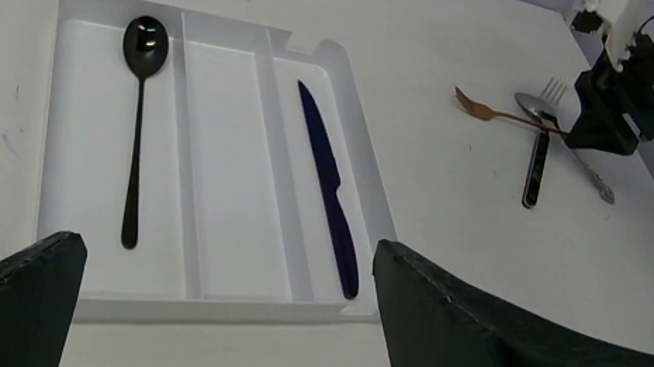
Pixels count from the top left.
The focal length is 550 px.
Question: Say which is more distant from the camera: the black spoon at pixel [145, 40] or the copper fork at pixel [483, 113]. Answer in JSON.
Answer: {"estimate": "copper fork"}

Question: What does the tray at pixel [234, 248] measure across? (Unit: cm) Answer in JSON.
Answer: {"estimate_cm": 26.6}

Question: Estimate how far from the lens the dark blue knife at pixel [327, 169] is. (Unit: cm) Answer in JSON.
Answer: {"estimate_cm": 47.8}

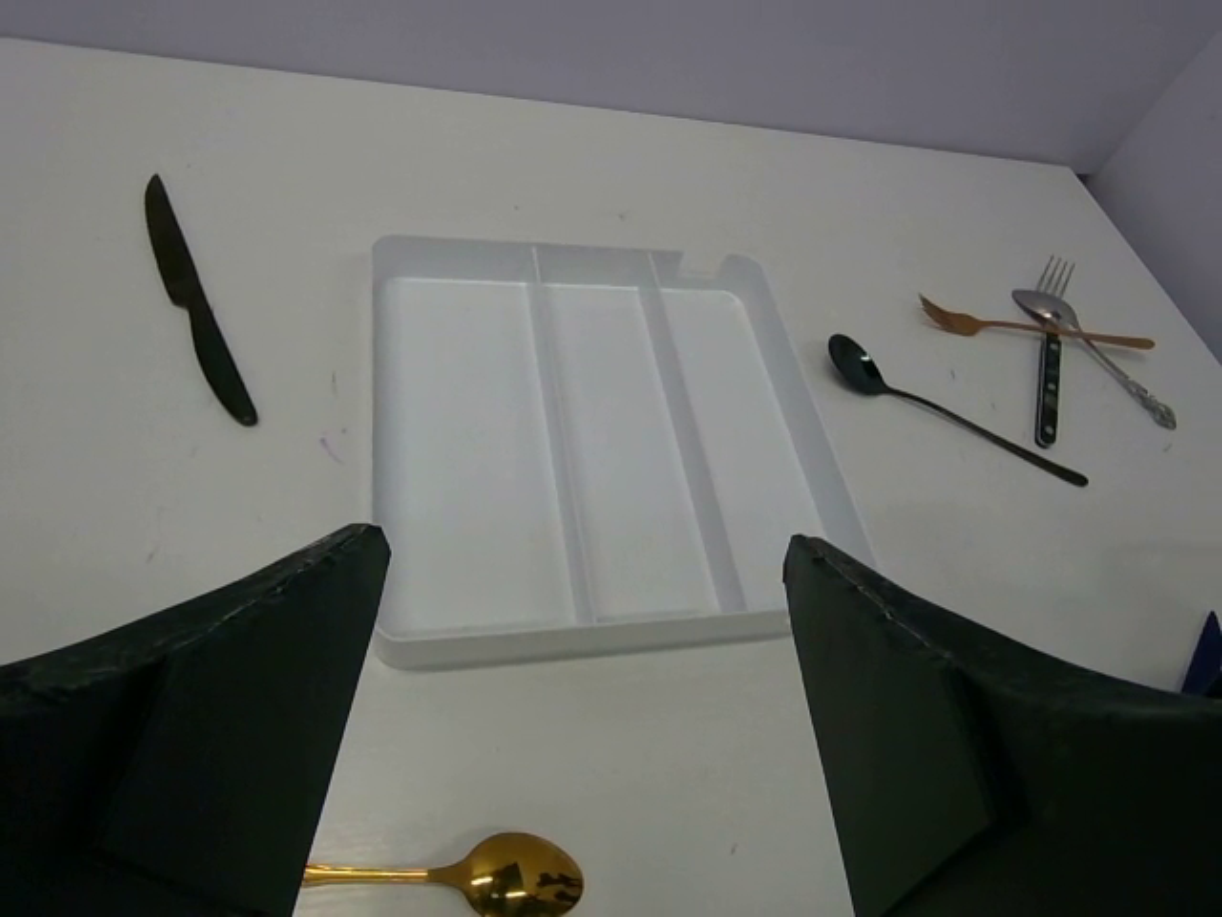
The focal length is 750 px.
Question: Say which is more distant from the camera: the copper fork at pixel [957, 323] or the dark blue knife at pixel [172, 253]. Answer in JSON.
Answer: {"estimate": "copper fork"}

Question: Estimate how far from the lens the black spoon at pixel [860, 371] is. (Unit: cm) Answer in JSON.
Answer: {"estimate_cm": 51.7}

